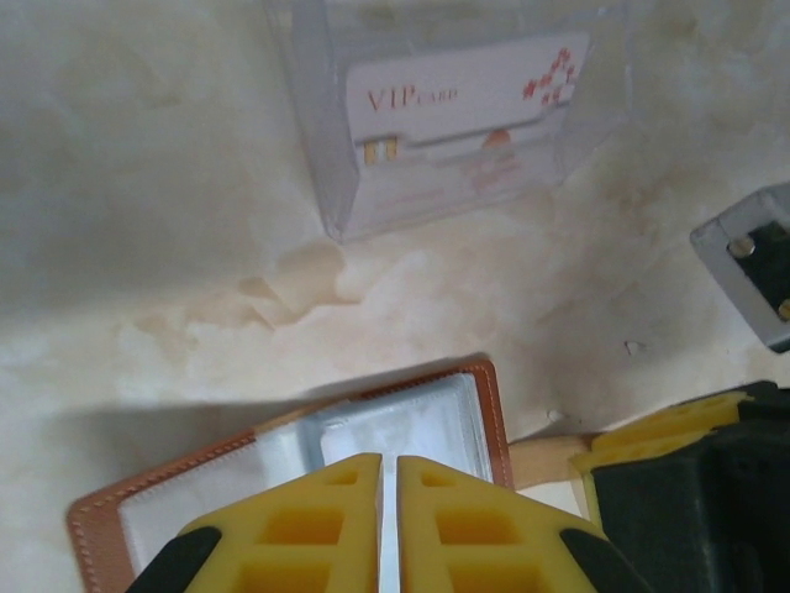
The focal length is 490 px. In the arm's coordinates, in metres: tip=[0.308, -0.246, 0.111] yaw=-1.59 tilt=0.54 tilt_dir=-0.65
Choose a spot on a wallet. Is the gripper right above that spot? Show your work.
Wallet: pixel (440, 416)
Spot straight below the gripper: (305, 384)
Offset right in the picture ≈ 0.049 m
Offset up in the picture ≈ -0.013 m
Picture right, in the arm's axes = (cos(yaw), sin(yaw)) = (cos(-1.59), sin(-1.59)) = (-0.019, -1.000)
Picture up, in the arm's axes = (-sin(yaw), cos(yaw)) = (1.000, -0.019)
Move = offset right × picture right + offset up × picture up = 0.049 × (-0.019, -1.000) + (-0.013) × (1.000, -0.019) = (-0.014, -0.049) m
Goal = tip + move = (0.308, -0.246) + (-0.014, -0.049) = (0.294, -0.295) m
Distance to move = √((-0.014)² + (-0.049)²) = 0.051 m
Lined up (within 0.02 m)? 0.051 ≥ 0.02, so no
